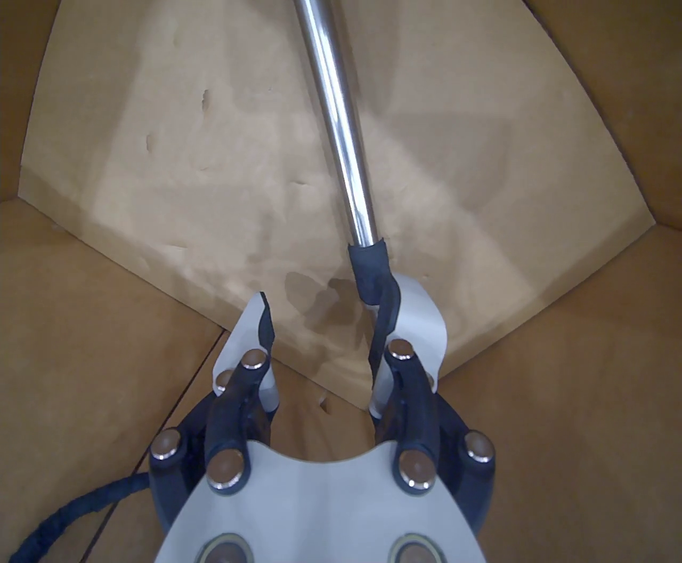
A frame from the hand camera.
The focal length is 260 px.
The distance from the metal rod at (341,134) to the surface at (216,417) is 10.7 cm.
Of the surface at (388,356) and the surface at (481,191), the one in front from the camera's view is the surface at (388,356).
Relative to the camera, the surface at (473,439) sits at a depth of 6.8 cm.
